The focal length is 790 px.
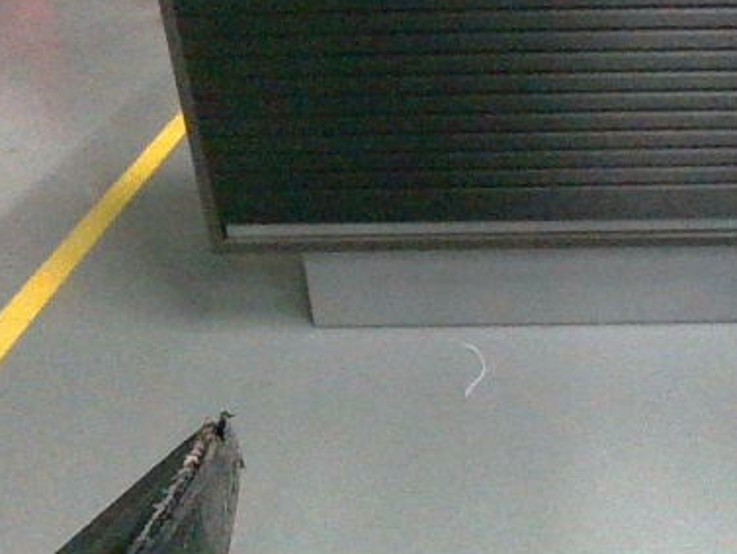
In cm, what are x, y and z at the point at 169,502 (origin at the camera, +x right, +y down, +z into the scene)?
(-2.1, 2.4, 8.7)

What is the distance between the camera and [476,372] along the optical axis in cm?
98.3

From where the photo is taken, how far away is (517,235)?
3.062ft

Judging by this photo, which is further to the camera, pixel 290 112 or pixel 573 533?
pixel 290 112

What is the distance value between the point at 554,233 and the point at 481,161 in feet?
0.42

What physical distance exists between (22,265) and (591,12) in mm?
955

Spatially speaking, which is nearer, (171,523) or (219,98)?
(171,523)

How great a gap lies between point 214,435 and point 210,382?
93.7 centimetres

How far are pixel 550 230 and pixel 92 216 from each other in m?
0.85

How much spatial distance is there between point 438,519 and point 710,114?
53.1 cm

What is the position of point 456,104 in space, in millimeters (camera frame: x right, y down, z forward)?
(98, -192, 861)

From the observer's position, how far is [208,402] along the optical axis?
98.1 centimetres

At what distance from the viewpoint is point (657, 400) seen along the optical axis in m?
0.90

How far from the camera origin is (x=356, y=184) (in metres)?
0.93

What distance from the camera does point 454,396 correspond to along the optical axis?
3.106 feet

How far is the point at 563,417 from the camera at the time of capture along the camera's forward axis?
898 millimetres

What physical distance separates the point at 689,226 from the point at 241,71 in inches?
21.55

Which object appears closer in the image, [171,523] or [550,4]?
[171,523]

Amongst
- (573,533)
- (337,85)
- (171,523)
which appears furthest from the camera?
(337,85)

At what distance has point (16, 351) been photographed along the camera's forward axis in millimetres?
1105

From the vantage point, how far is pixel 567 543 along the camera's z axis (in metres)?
0.75

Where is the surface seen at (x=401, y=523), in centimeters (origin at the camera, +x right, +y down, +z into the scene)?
(3.5, 24.9, 79.8)

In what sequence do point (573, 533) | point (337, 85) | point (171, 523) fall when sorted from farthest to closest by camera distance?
1. point (337, 85)
2. point (573, 533)
3. point (171, 523)
